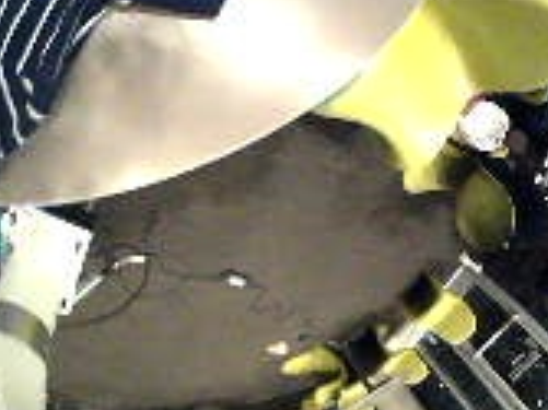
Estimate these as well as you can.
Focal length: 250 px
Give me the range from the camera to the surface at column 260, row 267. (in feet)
4.7 feet
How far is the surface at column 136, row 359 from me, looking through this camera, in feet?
4.8 feet
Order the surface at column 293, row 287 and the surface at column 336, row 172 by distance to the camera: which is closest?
the surface at column 336, row 172
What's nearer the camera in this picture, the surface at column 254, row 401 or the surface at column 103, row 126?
the surface at column 103, row 126
